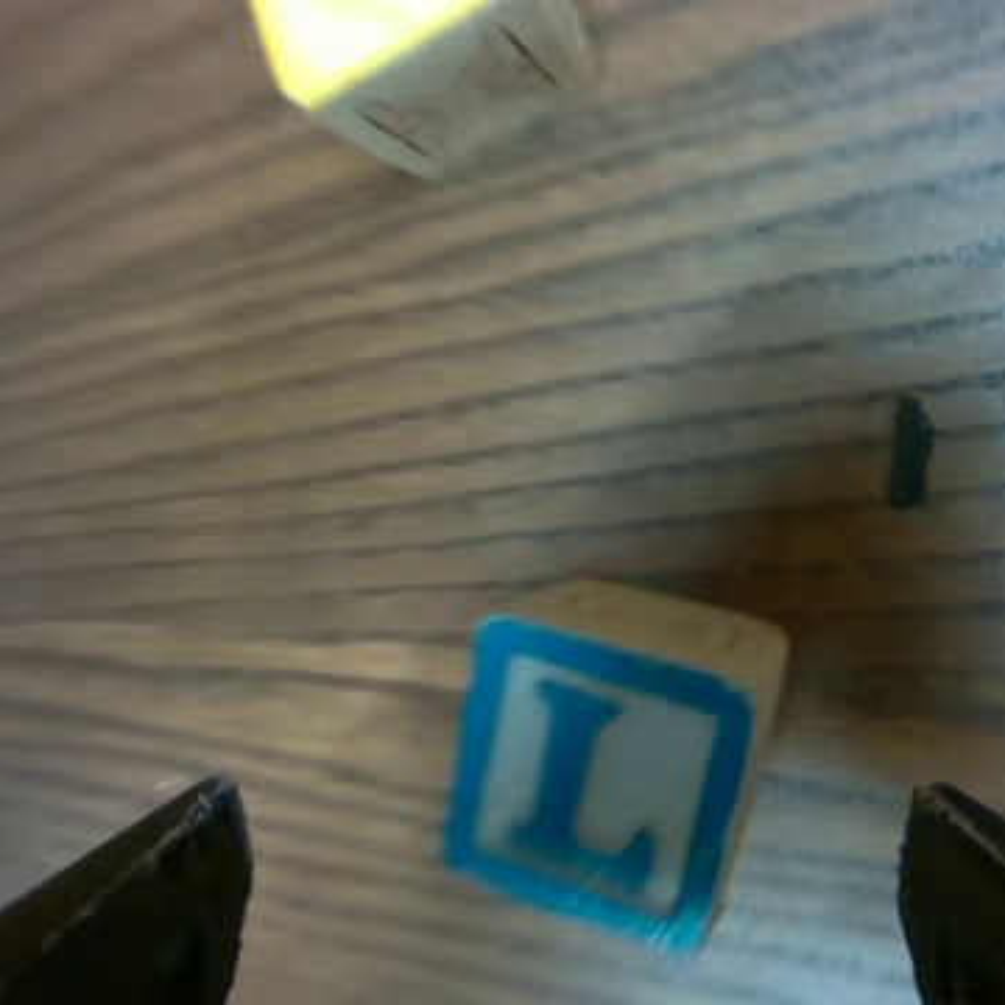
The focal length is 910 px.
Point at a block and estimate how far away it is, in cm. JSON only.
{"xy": [623, 693], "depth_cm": 9.2}
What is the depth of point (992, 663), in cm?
10.8
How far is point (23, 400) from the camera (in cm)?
15.8
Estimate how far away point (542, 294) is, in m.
0.125
